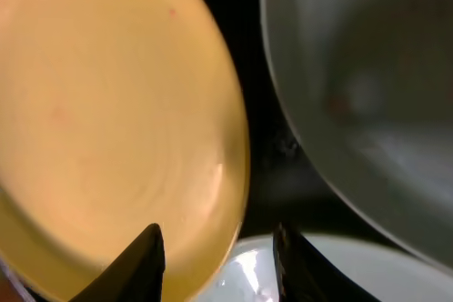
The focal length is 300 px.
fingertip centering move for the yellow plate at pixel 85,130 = 65 mm to the left, 11 mm up
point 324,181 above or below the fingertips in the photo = above
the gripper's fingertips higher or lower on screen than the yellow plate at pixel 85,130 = lower
